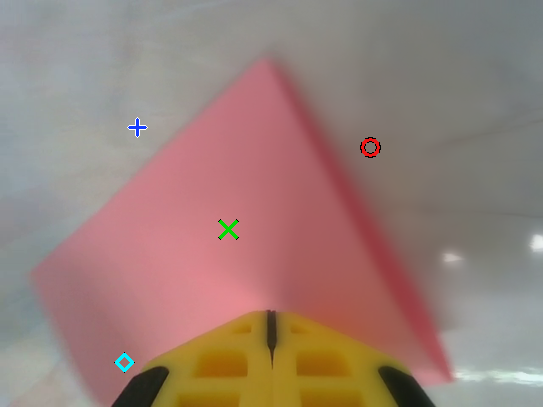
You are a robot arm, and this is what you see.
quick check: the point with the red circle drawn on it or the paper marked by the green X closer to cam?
the point with the red circle drawn on it

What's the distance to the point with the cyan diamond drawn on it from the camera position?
185 mm

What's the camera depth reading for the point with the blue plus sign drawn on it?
113 mm

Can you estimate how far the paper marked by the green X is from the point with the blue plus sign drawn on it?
47 mm

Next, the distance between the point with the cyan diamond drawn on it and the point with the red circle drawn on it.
179 mm

